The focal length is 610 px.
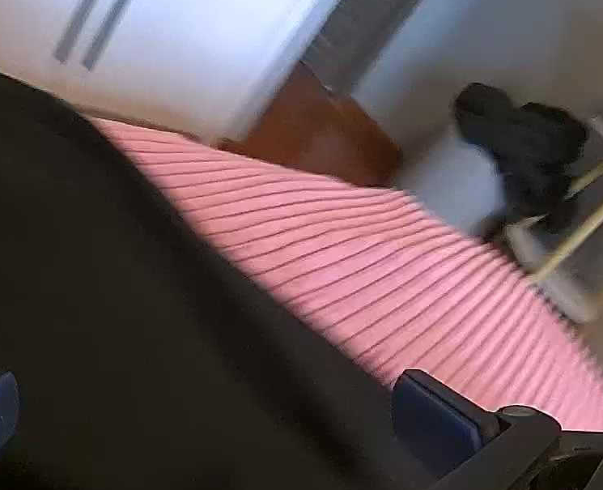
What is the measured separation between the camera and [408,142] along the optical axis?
96.37 inches

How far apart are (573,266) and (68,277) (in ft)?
6.295

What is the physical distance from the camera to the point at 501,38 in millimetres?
2209

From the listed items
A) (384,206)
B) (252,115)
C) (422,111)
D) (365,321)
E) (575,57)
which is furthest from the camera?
(422,111)

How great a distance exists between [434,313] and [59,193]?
0.307 meters

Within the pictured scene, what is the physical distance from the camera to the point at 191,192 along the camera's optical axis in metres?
0.402

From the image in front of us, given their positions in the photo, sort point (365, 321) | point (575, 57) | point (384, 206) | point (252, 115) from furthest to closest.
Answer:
point (575, 57) > point (252, 115) > point (384, 206) > point (365, 321)

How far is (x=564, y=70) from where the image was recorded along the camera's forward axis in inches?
79.75

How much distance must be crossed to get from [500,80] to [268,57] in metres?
1.142

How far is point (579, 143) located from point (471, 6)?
810mm

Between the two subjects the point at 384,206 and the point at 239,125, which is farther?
the point at 239,125

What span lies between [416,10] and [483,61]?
428 millimetres

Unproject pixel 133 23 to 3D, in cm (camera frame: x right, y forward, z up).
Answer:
(-34.3, 118.9, 46.7)

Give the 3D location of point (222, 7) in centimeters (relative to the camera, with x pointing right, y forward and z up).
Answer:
(-16.2, 126.9, 52.1)

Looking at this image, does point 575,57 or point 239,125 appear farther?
point 575,57

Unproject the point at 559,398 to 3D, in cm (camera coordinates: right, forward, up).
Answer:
(24.1, 51.8, -13.9)

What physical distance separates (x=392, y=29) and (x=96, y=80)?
5.473 ft

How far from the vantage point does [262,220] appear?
42.2 cm

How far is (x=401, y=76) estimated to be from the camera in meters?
2.503

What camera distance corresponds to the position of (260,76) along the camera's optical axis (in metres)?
1.474

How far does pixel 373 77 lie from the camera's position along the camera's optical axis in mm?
2598

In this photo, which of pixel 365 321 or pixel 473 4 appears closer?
pixel 365 321

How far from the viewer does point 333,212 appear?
1.664ft
